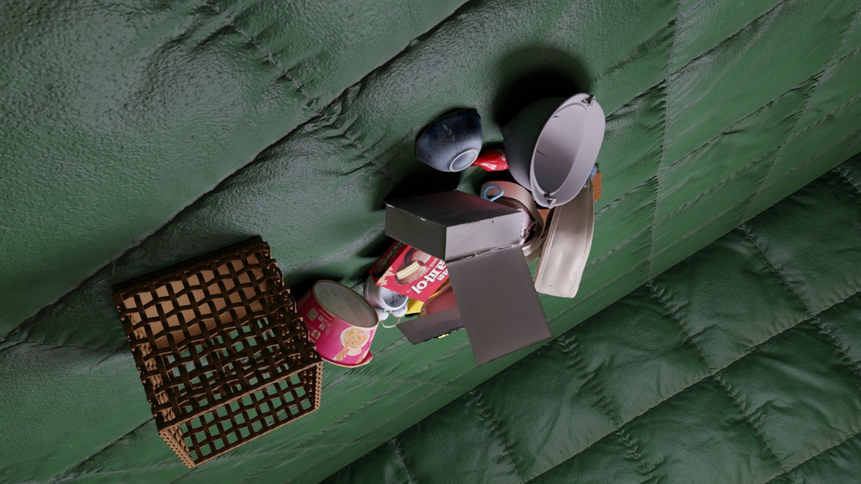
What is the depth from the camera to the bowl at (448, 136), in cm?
91.6
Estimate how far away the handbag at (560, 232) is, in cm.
119.1
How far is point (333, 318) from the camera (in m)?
1.092
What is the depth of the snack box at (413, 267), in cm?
115.7
